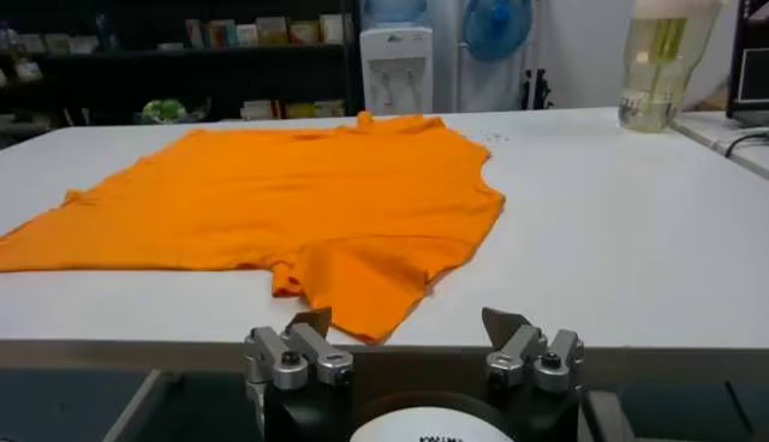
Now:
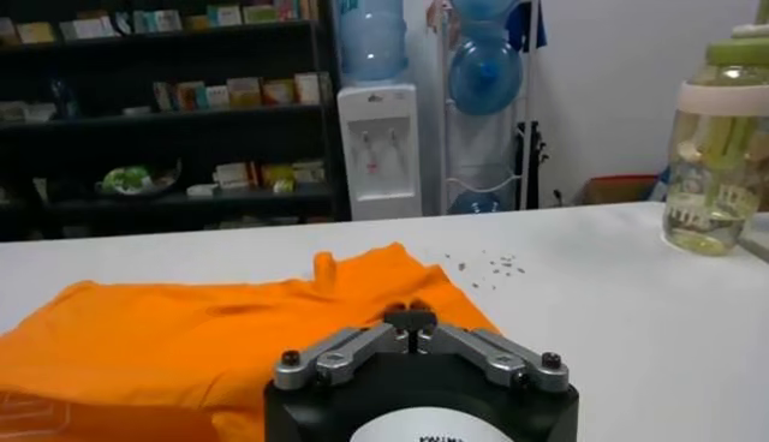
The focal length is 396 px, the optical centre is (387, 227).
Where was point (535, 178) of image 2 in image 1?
hidden
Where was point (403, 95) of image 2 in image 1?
[420, 36]
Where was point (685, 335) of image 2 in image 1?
[613, 168]
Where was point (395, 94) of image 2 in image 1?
[414, 35]
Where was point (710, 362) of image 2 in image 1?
[624, 178]
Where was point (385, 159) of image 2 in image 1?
[401, 98]
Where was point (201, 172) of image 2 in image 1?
[227, 112]
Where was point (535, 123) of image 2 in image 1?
[541, 70]
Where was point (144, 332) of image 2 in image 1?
[238, 165]
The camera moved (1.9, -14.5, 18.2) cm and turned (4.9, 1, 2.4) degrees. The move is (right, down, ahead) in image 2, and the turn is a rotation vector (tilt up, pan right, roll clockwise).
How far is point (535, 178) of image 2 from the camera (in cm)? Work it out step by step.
Same point in image 1: hidden, so can't triangulate
Estimated depth ≈ 185.7 cm
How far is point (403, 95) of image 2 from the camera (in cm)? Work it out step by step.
Same point in image 1: (420, 36)
Lens distortion: small
With the camera's turn undone = (420, 36) rotated by (-4.9, -1, -2.4) degrees = (405, 75)
Shift in y = 75 − 95 = -20 px
Pixels from centre = 75 − 227 = -152 px
Depth = (focal length × move down − pixels from centre × move ahead) / shift = (396 × (-14.5) − (-152) × 18.2) / (-20) = (-5742 − (-2766.4)) / (-20) = -2975.6 / (-20) = 148.8 cm
